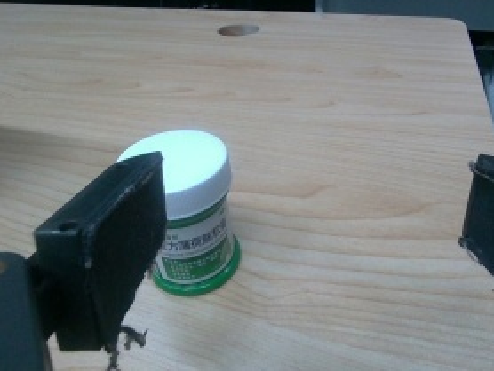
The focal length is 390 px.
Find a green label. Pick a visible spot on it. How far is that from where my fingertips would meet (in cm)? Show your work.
Where the fingertips would meet: at (307, 180), depth ≈ 11.2 cm
Green label: at (199, 265), depth ≈ 14.7 cm
Forward = object depth - fingertip depth = 14.7 - 11.2 = 3.5 cm
Right of the fingertips ≈ -3.8 cm
Down from the fingertips ≈ 3.4 cm
Distance = sqrt(forward^2 + right^2 + down^2) = sqrt(3.5^2 + (-3.8)^2 + 3.4^2) = 6.2 cm
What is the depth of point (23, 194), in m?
0.212
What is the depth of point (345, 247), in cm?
17.2
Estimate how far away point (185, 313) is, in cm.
14.8
